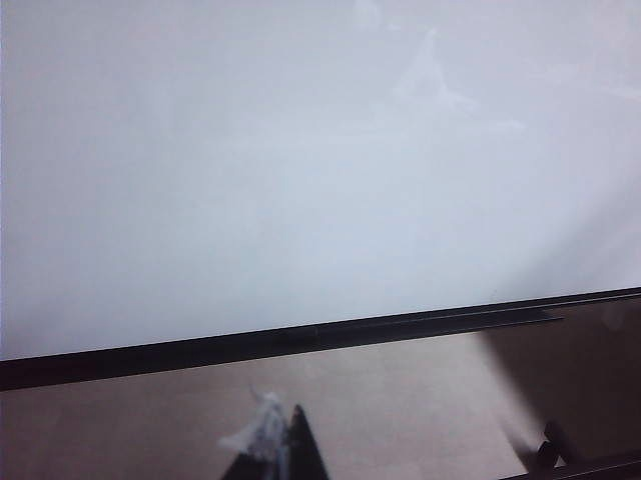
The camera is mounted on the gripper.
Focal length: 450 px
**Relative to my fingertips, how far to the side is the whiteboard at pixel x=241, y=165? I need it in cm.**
6.7 cm left, more or less.

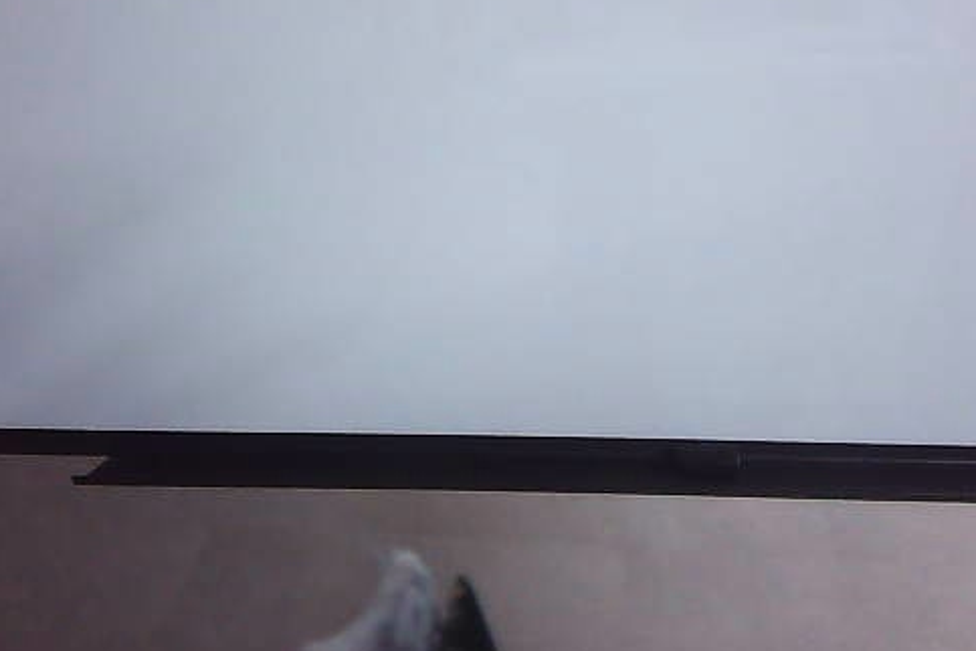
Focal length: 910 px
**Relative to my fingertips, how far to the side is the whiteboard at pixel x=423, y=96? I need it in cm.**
3.8 cm left, more or less.

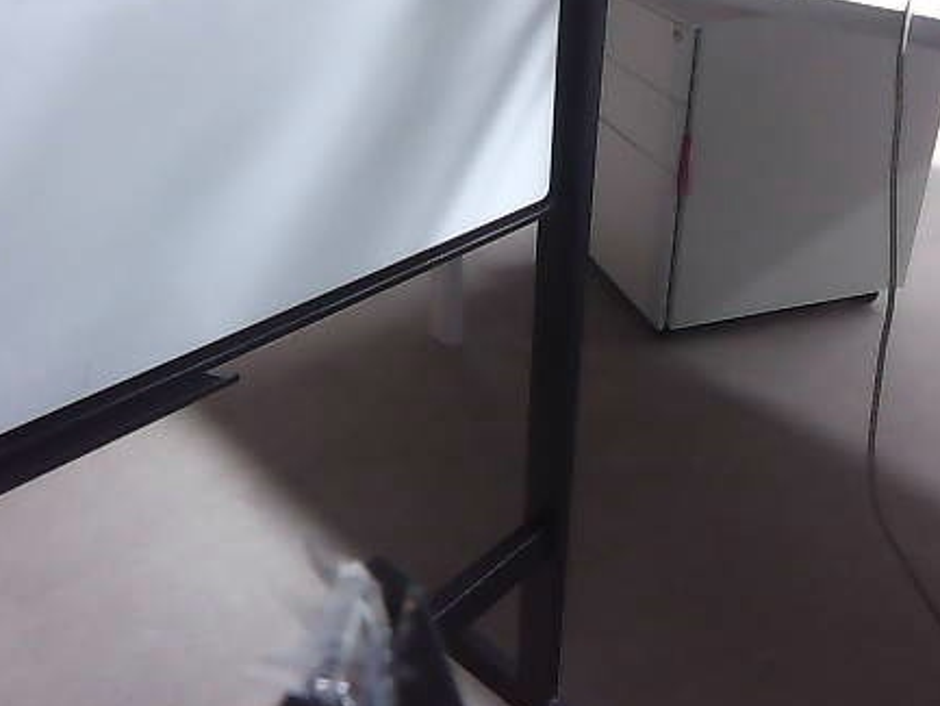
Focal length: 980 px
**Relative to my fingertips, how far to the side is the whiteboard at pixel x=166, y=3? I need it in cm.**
14.6 cm left, more or less.

